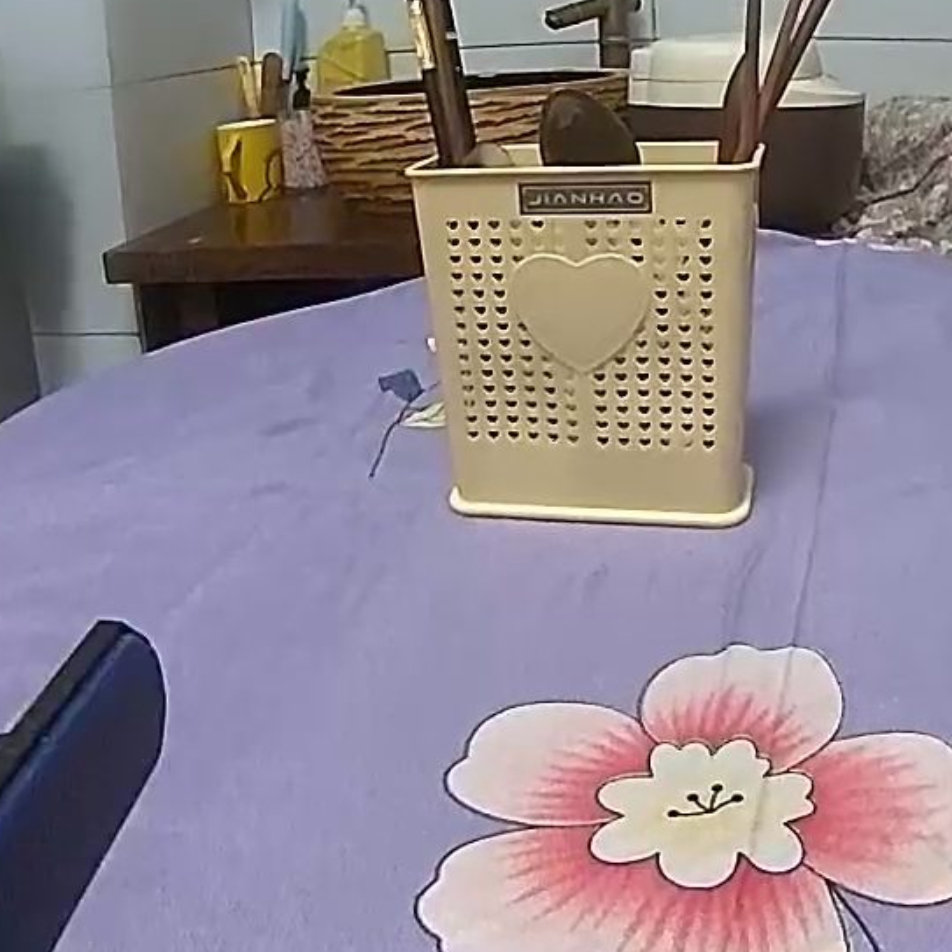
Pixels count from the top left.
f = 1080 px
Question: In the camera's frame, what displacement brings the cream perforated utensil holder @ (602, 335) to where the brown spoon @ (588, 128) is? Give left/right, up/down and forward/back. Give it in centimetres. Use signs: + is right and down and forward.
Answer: [-0.6, -8.1, -1.5]

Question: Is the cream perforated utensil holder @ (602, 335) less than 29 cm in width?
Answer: yes

